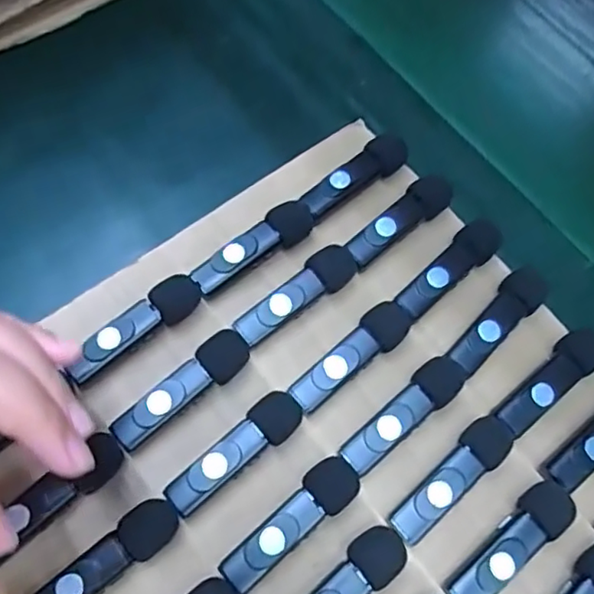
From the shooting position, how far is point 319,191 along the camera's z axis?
0.296 metres

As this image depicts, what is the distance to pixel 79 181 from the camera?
0.339 meters

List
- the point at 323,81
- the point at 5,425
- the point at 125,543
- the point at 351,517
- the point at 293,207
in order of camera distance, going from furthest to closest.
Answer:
the point at 323,81
the point at 293,207
the point at 351,517
the point at 125,543
the point at 5,425

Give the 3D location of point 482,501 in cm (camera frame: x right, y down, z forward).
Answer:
(8.0, 8.8, 26.0)

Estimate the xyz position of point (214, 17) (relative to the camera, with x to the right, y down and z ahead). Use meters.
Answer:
(-0.052, -0.178, 0.382)

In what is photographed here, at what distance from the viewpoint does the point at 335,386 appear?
25.9 cm

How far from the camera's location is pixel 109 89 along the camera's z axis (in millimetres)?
360

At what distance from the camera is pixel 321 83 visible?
35.7cm

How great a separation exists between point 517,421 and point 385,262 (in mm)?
94

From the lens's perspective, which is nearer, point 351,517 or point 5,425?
point 5,425

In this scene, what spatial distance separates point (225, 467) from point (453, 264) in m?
0.140

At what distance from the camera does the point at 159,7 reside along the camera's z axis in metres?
0.378

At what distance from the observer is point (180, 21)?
1.234ft

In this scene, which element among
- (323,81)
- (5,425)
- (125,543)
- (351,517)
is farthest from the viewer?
(323,81)

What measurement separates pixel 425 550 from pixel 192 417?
11.4 cm

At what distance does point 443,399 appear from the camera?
26.2 cm

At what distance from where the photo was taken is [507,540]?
0.779ft

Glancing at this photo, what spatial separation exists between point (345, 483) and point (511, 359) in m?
0.100

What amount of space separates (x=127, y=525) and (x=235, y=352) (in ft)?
0.266

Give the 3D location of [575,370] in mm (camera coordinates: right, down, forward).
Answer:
(126, 33, 273)

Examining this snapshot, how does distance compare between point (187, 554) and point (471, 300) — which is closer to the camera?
point (187, 554)

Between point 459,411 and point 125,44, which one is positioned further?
point 125,44

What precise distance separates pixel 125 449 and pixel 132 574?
48mm
